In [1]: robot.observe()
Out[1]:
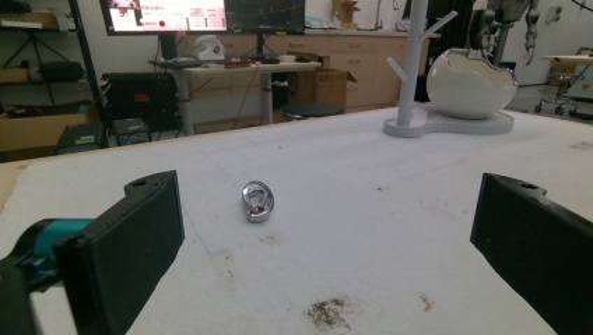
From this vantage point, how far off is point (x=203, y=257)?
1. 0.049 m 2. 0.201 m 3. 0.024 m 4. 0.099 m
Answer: 2
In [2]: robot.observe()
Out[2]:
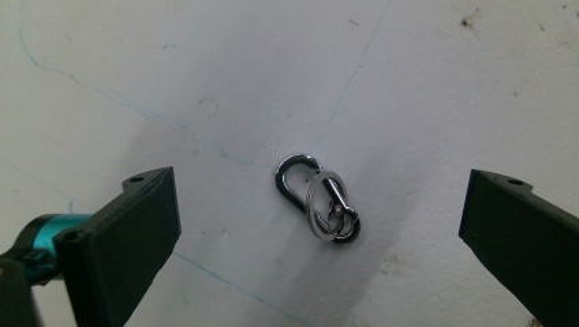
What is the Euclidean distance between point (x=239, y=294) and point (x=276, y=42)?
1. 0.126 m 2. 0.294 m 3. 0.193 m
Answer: 1
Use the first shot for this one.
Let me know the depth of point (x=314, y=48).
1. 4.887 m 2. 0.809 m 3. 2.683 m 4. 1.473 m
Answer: 3
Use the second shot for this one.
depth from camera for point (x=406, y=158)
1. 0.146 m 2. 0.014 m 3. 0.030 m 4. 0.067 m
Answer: 1
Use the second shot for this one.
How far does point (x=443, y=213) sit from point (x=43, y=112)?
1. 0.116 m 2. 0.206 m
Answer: 2
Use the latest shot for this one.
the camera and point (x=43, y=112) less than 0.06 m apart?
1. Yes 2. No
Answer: 2
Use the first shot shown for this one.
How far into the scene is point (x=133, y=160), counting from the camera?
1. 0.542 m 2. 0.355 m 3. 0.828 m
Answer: 2
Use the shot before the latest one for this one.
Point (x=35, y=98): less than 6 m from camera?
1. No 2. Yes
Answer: 2
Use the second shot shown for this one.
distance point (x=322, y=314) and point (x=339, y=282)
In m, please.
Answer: 0.016 m
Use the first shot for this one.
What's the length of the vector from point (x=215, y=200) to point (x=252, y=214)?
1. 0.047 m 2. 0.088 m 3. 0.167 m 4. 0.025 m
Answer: 1
